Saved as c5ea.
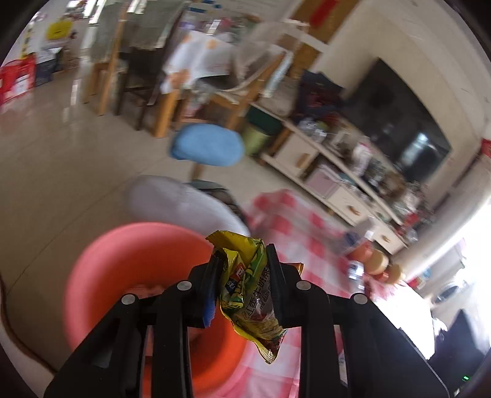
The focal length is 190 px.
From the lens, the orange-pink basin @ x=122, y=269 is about 0.215 meters away.
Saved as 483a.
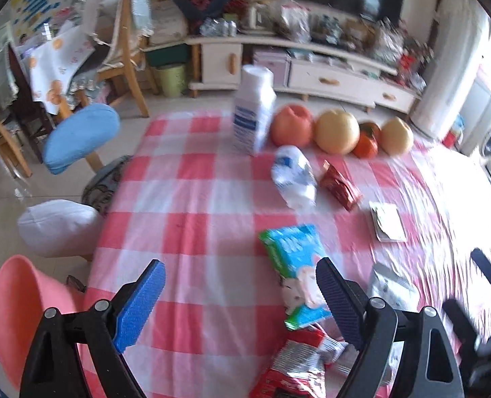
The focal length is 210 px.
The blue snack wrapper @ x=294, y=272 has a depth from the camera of 0.194 meters.
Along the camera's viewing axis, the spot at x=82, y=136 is 0.434 meters out.
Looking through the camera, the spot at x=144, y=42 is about 0.990 meters away.
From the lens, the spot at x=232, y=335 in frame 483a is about 0.179 meters away.
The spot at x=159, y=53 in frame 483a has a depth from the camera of 1.050 meters.
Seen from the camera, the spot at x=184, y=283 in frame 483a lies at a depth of 0.210 meters.
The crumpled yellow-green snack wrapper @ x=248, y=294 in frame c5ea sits 0.090 meters from the camera.
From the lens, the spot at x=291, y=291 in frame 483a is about 0.189 meters away.
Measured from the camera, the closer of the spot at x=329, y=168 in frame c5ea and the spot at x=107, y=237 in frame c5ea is the spot at x=107, y=237 in frame c5ea.
